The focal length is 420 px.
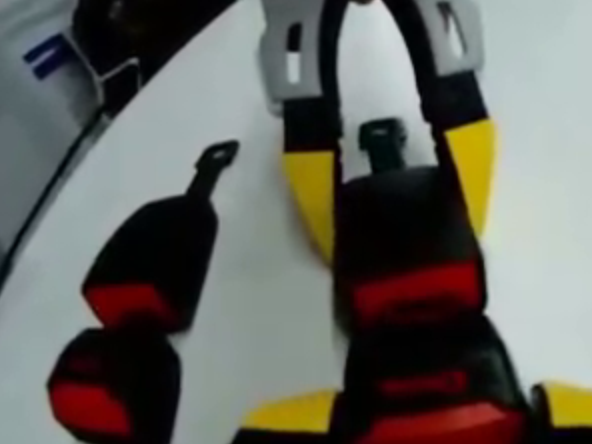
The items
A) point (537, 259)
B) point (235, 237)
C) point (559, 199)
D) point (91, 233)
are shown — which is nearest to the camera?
point (537, 259)

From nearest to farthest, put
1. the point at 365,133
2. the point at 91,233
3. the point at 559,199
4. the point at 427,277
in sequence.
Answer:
the point at 427,277, the point at 559,199, the point at 365,133, the point at 91,233

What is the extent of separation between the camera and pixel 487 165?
15.4 centimetres

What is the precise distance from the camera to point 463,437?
89 mm

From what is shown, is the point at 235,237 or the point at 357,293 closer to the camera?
the point at 357,293

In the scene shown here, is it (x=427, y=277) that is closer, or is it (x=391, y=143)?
(x=427, y=277)

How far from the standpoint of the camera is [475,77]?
0.153 metres

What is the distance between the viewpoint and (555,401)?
8.3cm

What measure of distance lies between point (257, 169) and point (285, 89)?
95 mm

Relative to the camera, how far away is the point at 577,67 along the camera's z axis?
264mm

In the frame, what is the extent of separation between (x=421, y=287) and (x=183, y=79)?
0.428 m

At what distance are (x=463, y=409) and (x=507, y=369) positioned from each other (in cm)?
1.8

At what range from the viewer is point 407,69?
1.061 ft

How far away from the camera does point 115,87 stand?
176.0 centimetres

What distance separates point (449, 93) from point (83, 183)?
305 mm

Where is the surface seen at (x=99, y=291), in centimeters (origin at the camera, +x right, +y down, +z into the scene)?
(-8.7, 2.9, 16.7)

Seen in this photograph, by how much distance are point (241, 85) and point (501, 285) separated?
0.318 metres

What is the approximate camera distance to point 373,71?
335 millimetres

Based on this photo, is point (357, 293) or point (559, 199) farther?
point (559, 199)

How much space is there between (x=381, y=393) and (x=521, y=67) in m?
0.291

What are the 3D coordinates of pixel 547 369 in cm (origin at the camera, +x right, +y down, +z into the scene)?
(7.8, 5.0, 11.4)

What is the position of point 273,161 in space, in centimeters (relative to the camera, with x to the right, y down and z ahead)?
(-1.5, -3.7, 26.1)

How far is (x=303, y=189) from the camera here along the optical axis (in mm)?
170
